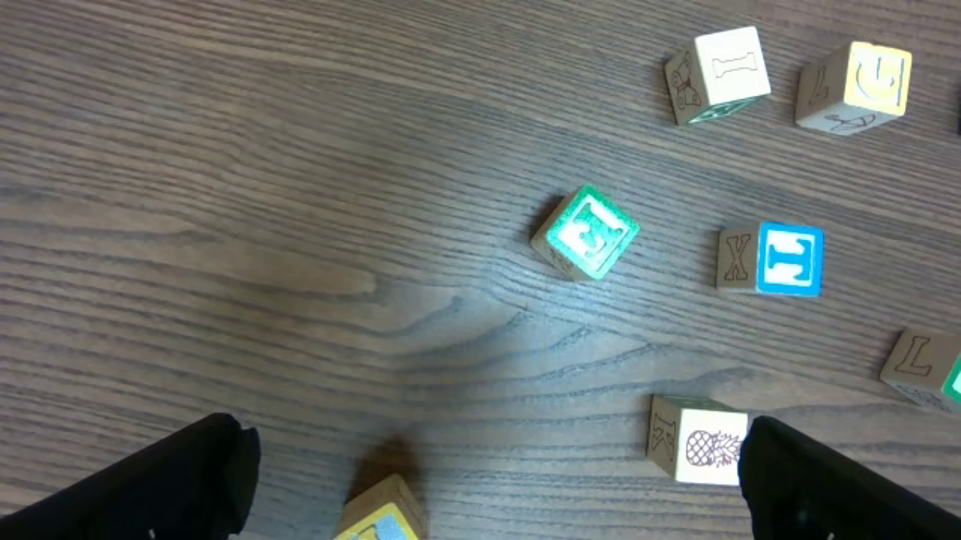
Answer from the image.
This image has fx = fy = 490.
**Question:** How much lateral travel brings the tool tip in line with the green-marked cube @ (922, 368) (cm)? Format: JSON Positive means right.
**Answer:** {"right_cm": 20.8}

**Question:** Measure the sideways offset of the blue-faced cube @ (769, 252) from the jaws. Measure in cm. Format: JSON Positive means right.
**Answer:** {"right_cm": 12.4}

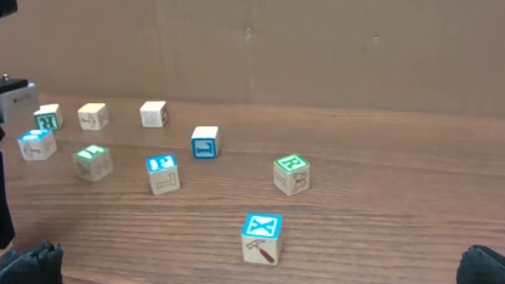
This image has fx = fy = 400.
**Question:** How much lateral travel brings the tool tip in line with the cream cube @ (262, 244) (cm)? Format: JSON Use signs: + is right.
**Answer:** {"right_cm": -0.8}

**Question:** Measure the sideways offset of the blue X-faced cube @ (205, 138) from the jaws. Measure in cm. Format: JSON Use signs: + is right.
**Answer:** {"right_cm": -8.2}

